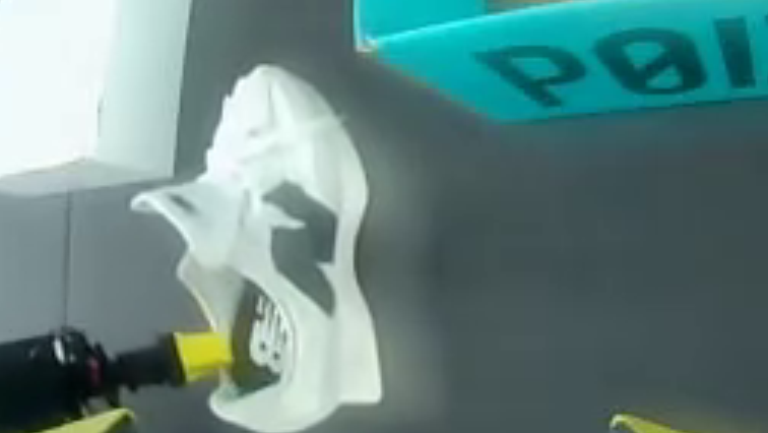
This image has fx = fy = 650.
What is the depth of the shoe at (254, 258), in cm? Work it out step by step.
Real size ≈ 14.3 cm
Edges: (187, 285), (365, 215)
Apparent size = √((365 - 187)² + (285 - 215)²) = 191 px
Distance = focal length × real size / apparent size = 650 × 14.3 / 191 = 48.7 cm
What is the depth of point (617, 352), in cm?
37.3
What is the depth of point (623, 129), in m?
0.387
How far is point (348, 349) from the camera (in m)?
0.458
